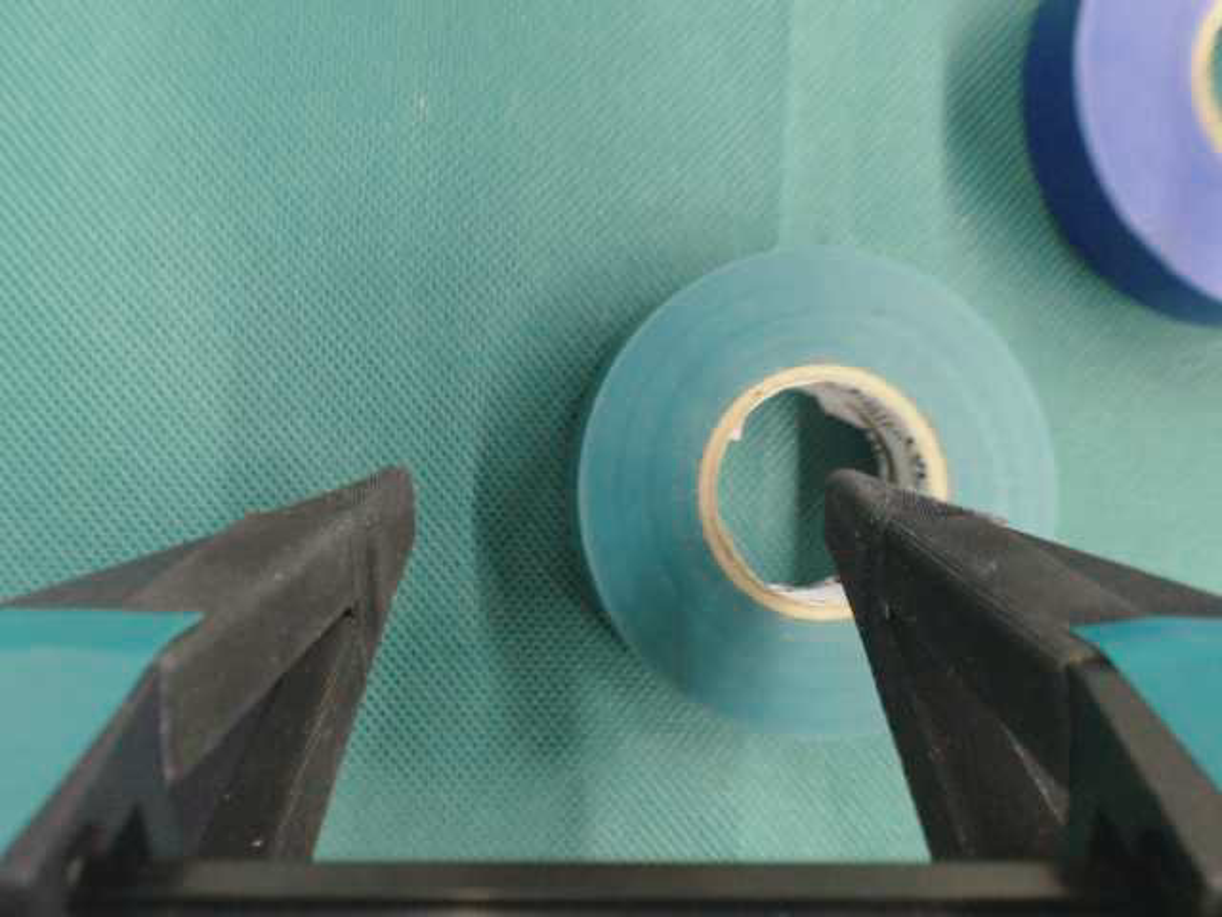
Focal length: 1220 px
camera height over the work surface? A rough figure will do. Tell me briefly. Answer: The camera is at 18 centimetres.
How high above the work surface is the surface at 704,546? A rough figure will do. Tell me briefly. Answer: Its height is 2 centimetres.
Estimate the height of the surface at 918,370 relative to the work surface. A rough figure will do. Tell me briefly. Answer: Its height is 2 centimetres.
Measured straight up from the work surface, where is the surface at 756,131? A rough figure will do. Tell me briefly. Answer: It's 0 centimetres up.
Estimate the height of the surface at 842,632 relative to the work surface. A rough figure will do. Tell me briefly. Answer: Its height is 2 centimetres.
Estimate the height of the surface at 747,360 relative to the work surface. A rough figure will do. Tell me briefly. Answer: Its height is 2 centimetres.
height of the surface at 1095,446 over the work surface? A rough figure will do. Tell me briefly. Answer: It's 0 centimetres up.
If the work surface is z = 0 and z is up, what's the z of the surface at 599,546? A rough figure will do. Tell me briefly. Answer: Its height is 2 centimetres.
